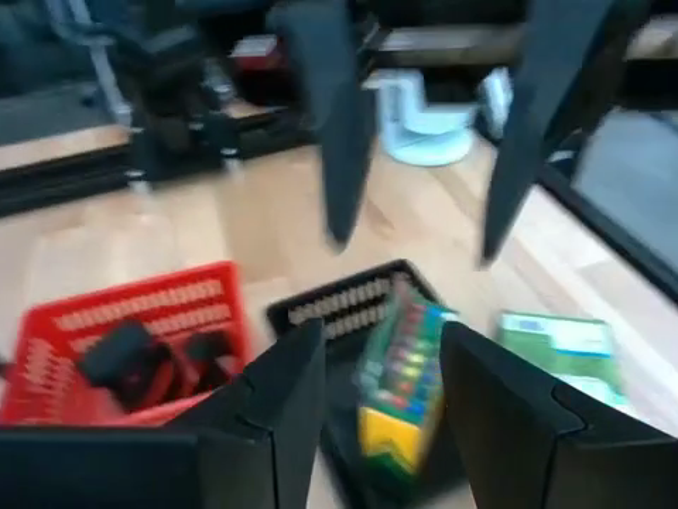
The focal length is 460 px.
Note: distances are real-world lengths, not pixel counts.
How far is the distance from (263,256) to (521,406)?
0.379 m

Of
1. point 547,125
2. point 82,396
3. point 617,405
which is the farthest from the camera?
point 82,396

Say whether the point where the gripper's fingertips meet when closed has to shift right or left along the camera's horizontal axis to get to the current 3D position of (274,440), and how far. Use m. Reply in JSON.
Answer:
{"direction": "left", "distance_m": 0.018}

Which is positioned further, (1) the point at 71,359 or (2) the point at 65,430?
(1) the point at 71,359

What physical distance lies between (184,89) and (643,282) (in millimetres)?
479

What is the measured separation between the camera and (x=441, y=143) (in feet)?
1.722

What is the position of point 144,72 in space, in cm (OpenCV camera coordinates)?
(-20.0, -18.6, 46.8)

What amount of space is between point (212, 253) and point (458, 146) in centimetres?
29.9

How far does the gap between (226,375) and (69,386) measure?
0.377 feet

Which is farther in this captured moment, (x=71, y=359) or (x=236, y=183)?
(x=236, y=183)

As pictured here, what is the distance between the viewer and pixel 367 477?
0.901ft

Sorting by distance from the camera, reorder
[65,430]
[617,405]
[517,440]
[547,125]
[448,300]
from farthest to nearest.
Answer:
[448,300] → [617,405] → [547,125] → [517,440] → [65,430]

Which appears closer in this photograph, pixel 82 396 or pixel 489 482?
pixel 489 482

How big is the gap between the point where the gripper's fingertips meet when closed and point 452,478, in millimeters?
211

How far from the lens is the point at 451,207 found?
0.468m

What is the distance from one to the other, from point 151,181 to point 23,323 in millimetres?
247

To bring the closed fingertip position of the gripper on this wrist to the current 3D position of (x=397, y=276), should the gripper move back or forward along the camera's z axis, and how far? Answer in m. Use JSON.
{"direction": "forward", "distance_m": 0.227}

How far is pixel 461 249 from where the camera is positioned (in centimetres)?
42.4

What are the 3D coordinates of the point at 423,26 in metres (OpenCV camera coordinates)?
(0.028, -0.077, 0.155)

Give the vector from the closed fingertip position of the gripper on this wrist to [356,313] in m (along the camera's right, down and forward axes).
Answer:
(0.003, 0.024, 0.235)

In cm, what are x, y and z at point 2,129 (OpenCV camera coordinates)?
(-188.3, -69.8, 252.8)

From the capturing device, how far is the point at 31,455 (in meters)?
0.036

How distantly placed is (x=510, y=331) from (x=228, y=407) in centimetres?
28.8

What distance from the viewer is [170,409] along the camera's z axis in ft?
0.855

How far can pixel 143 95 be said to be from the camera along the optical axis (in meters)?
0.490

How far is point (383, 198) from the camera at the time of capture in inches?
19.17

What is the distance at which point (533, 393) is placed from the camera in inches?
2.72
